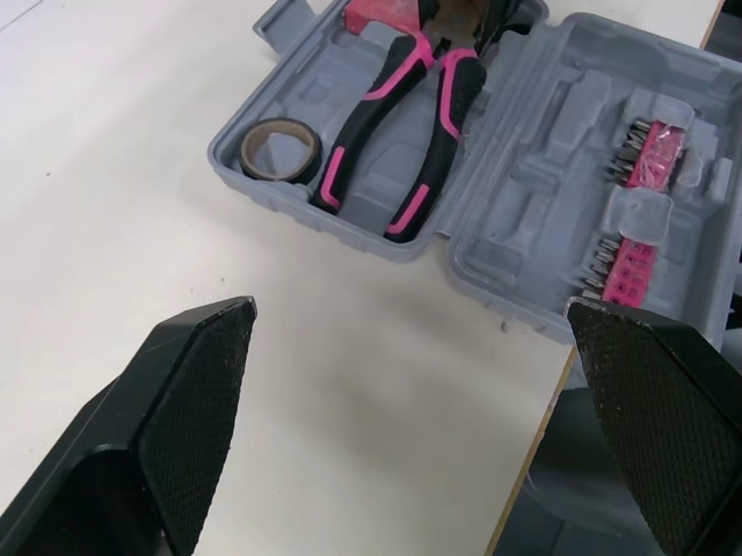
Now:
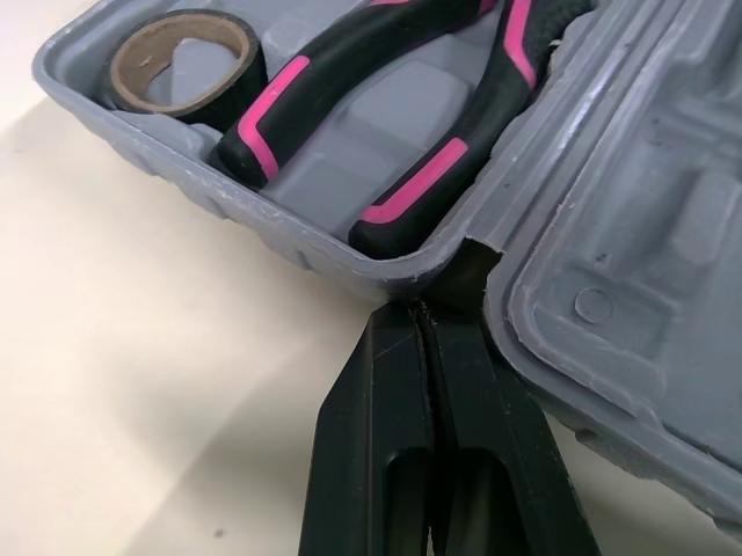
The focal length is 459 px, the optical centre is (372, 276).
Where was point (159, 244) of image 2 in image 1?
[191, 175]
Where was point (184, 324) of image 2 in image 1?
[208, 208]
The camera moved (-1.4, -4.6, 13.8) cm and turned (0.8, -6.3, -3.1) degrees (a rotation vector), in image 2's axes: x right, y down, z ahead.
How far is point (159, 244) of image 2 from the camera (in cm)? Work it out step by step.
In image 1: (191, 175)
Lens distortion: small
Corrected for the turn = (191, 175) rotated by (-0.8, 6.3, 3.1) degrees = (253, 177)
Disparity in x = 253 − 159 = 94 px
Pixels from centre = 253 − 372 = -119 px
Depth = (focal length × move right − pixels from centre × move ahead) / disparity = (459 × (-1.4) − (-119) × 13.8) / 94 = (-642.6 − (-1642.2)) / 94 = 999.6 / 94 = 10.6 cm
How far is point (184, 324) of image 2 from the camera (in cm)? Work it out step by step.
In image 1: (208, 208)
Lens distortion: small
Corrected for the turn = (208, 208) rotated by (-0.8, 6.3, 3.1) degrees = (267, 209)
Disparity in y = 209 − 324 = -115 px
Pixels from centre = 209 − 276 = -67 px
Depth = (focal length × move down − pixels from centre × move ahead) / disparity = (459 × (-4.6) − (-67) × 13.8) / (-115) = (-2111.4 − (-924.6)) / (-115) = -1186.8 / (-115) = 10.3 cm
